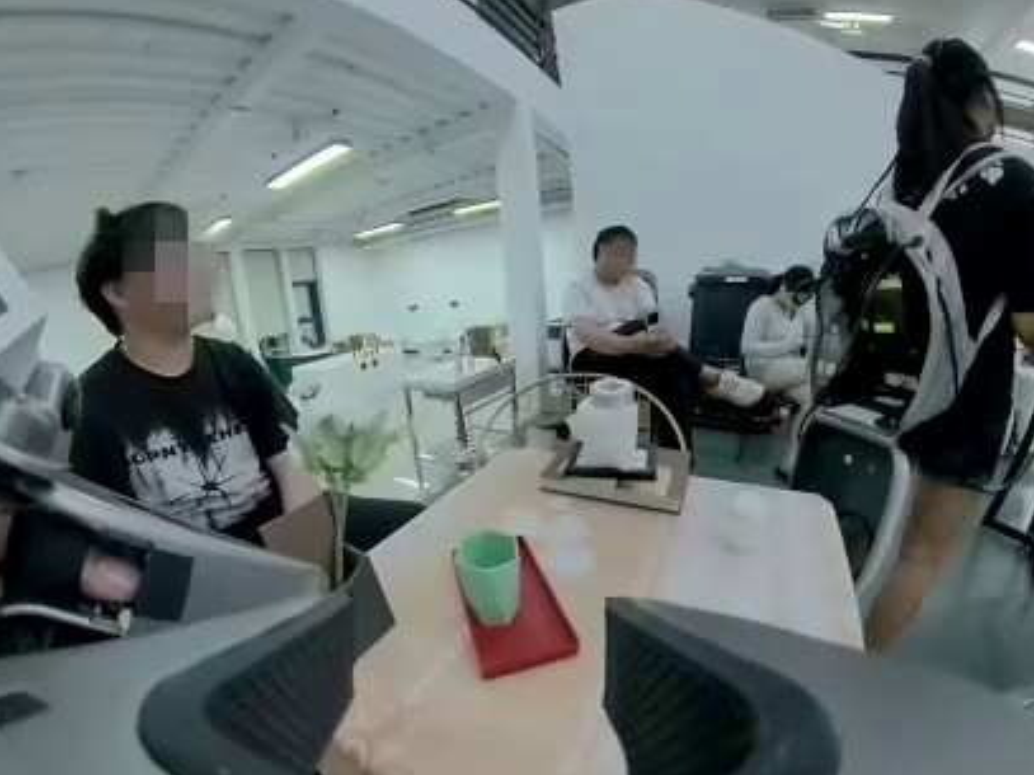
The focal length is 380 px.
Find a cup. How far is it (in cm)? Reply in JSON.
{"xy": [489, 575], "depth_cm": 34.7}
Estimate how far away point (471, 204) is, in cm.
467.7
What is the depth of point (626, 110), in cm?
258.3
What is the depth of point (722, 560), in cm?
42.1
